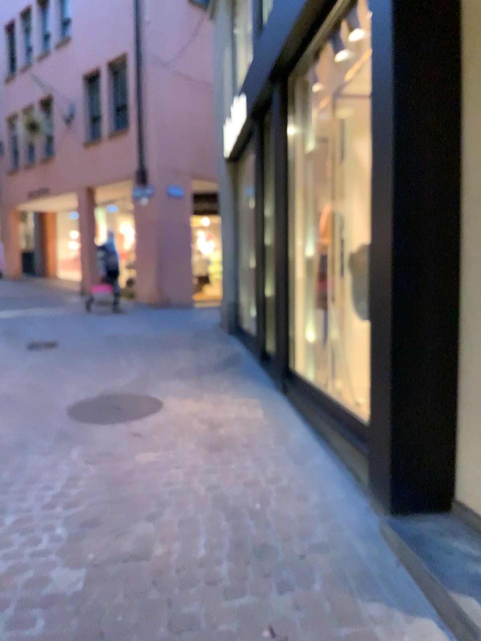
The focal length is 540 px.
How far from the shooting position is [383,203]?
2.25 m

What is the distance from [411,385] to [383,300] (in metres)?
0.39

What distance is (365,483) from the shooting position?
2627mm

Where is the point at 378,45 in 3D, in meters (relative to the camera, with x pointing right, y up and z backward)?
(0.59, 1.14, -2.30)

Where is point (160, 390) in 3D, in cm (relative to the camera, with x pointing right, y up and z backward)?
(-69, -67, -471)

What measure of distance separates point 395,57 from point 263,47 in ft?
6.12

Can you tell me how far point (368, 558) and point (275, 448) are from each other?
1.21 m

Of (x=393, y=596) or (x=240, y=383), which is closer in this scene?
(x=393, y=596)

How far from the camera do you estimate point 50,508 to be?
8.61 ft

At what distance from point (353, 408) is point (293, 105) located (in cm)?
238

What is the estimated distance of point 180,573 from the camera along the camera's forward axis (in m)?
2.07

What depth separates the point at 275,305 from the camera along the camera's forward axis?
459 centimetres

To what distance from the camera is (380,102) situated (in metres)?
2.30

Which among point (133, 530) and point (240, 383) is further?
point (240, 383)

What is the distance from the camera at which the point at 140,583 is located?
202 cm

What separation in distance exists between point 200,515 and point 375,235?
4.86 ft

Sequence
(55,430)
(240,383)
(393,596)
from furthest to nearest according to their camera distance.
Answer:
(240,383) > (55,430) > (393,596)

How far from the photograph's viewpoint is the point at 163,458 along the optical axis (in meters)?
3.17

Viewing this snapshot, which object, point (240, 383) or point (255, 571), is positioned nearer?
point (255, 571)

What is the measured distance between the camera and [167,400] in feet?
14.4

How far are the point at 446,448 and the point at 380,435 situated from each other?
29 cm

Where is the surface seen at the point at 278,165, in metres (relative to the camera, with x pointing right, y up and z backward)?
(0.31, 1.20, -4.38)

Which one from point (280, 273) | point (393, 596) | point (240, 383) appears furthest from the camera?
point (240, 383)
